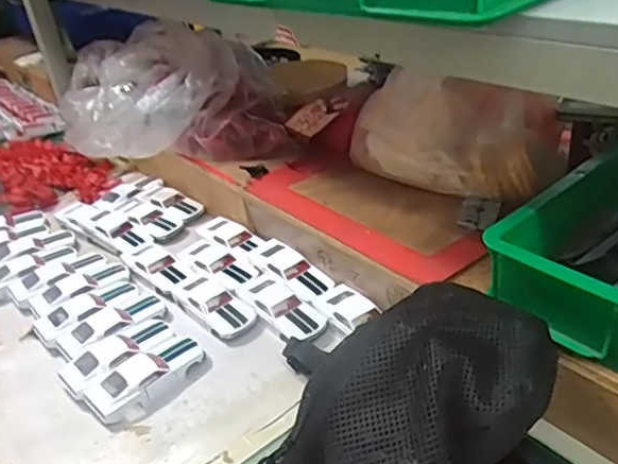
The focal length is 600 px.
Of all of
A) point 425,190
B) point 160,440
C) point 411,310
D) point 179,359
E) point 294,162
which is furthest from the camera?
point 294,162

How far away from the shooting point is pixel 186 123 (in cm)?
88.4

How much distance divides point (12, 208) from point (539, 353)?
939mm

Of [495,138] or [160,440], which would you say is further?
[495,138]

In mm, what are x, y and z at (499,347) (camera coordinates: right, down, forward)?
(131, 80, 412)

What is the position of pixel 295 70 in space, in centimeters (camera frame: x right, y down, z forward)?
(-2.3, -27.7, 102.6)

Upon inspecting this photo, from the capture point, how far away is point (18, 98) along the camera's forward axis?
5.355 ft

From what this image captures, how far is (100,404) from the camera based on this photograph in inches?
24.42

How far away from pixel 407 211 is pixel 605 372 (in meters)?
0.307

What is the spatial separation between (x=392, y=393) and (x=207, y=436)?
256 millimetres

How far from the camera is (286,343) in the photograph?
669 millimetres

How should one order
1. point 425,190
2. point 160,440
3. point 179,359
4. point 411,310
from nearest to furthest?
point 411,310, point 160,440, point 179,359, point 425,190

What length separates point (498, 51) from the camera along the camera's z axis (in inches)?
18.85

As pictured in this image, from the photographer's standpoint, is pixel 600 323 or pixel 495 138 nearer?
pixel 600 323

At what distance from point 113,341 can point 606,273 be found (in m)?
0.526

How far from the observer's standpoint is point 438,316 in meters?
0.420

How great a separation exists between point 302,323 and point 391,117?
0.947 feet

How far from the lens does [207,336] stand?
70.1 centimetres

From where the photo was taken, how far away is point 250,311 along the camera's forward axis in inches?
28.15

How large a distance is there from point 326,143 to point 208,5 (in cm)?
24.4

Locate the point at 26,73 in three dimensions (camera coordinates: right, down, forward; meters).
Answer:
(-0.754, -0.422, 1.588)

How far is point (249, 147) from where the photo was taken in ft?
2.908

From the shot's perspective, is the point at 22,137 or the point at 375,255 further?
the point at 22,137
